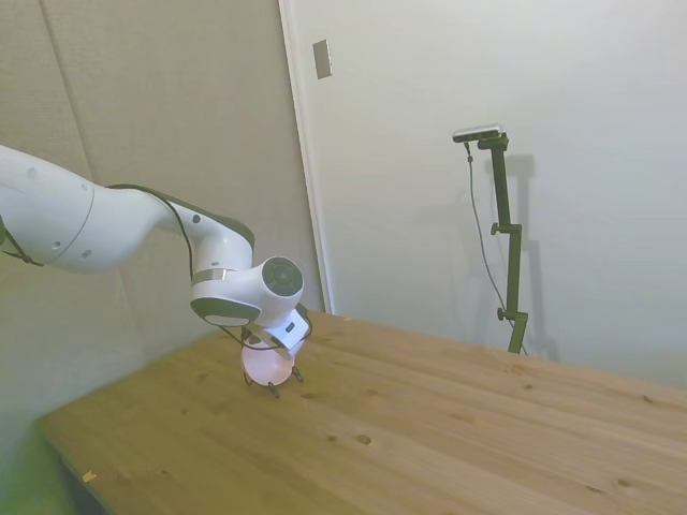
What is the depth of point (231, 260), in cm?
68.1
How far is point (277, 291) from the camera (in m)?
0.649
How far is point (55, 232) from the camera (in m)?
0.449
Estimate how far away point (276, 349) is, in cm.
84.6
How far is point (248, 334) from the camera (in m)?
0.903
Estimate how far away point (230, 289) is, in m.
0.652
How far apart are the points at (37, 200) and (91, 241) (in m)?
0.068
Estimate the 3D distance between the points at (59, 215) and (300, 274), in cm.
33.9
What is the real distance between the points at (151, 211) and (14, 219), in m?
0.165
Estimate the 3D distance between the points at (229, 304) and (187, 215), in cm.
15.0
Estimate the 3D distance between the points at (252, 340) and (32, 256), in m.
0.507
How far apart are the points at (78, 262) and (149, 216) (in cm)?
10.9
